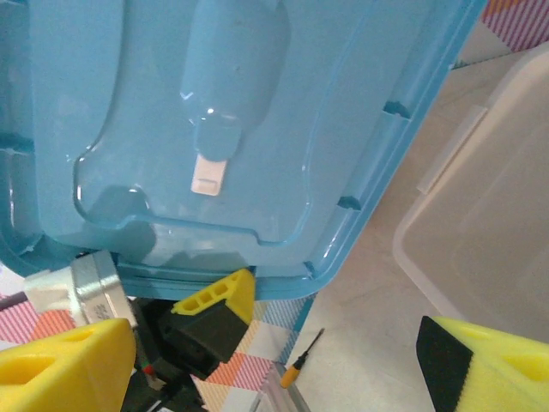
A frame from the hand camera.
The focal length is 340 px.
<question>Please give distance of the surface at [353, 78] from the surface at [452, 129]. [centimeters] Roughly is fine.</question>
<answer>47</answer>
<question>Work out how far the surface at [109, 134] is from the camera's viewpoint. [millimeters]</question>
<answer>189</answer>
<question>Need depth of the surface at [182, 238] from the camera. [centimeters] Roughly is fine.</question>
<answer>24</answer>
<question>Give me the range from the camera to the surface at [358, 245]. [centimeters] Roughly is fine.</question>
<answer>69</answer>
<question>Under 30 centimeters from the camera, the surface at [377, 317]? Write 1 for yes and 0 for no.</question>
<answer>0</answer>
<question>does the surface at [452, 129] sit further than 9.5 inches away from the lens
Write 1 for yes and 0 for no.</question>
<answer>1</answer>
